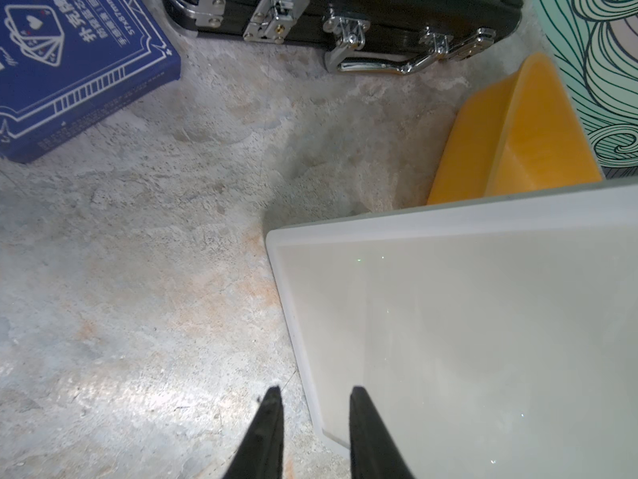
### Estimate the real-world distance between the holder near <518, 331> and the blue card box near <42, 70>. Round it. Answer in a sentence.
The 3D distance between the holder near <518, 331> and the blue card box near <42, 70> comes to 0.22 m.

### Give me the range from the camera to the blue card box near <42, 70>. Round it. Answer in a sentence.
Looking through the camera, the blue card box near <42, 70> is about 0.12 m away.

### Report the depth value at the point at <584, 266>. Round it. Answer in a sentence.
From the lens, the point at <584, 266> is about 0.08 m away.

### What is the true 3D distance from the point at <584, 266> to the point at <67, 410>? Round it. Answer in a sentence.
The direct distance between the point at <584, 266> and the point at <67, 410> works out to 0.23 m.

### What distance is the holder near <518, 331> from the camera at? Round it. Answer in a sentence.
In this image, the depth of the holder near <518, 331> is roughly 0.10 m.

